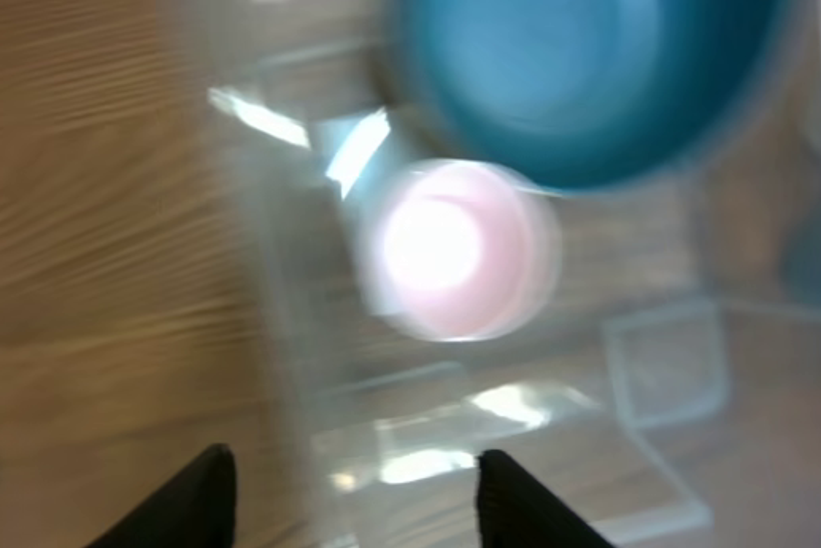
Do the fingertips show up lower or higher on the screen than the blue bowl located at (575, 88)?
lower
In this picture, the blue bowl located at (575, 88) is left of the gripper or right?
right
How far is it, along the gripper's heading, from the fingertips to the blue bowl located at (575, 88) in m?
0.241
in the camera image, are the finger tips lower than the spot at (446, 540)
no
